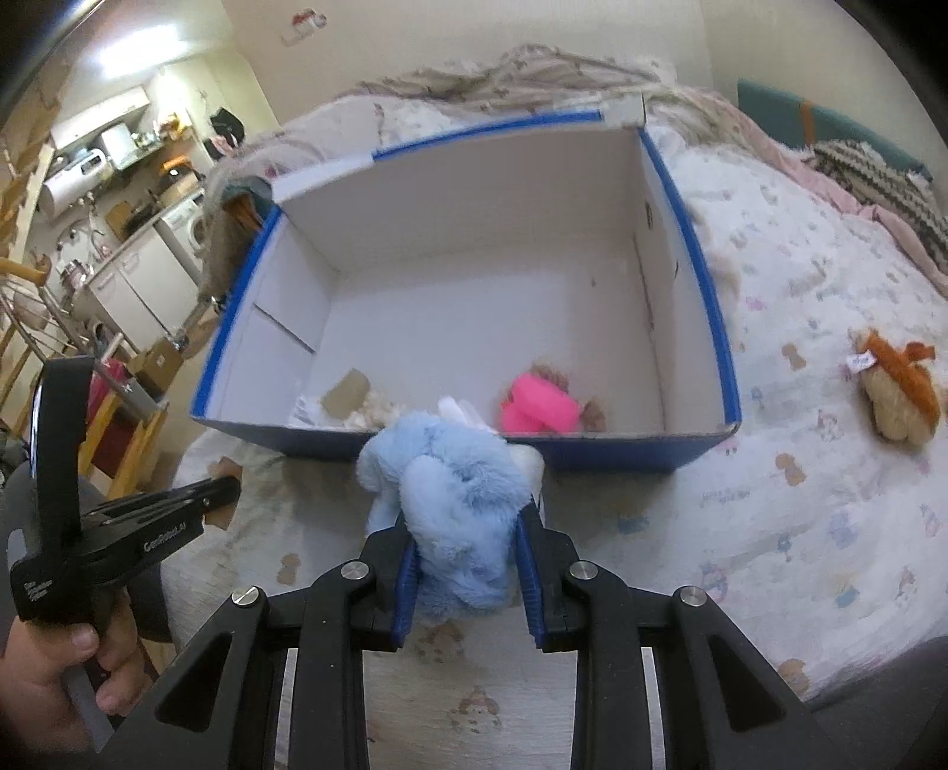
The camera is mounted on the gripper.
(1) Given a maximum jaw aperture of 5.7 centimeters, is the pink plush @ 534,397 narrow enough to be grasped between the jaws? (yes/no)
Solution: yes
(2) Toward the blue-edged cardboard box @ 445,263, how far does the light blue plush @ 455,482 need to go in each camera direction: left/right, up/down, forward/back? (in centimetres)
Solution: left by 2.1 centimeters, up by 17.0 centimeters, forward by 23.6 centimeters
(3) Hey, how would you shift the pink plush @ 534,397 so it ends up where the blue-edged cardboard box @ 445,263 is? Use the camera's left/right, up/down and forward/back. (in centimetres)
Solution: left by 6.5 centimeters, up by 14.0 centimeters, forward by 11.8 centimeters
